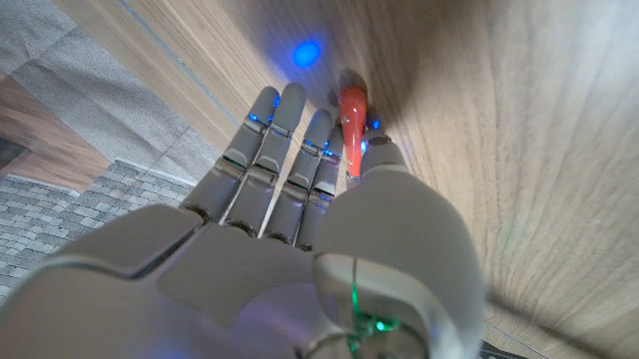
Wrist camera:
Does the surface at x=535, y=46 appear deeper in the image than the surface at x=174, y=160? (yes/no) no
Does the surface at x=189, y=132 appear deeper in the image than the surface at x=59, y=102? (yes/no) yes
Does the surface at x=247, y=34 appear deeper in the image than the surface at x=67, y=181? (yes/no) no
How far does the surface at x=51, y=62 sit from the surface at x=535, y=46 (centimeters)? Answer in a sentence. My estimate is 59.6 cm.
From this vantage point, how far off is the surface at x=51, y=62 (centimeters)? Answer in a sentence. The surface at x=51, y=62 sits about 36.1 cm away.
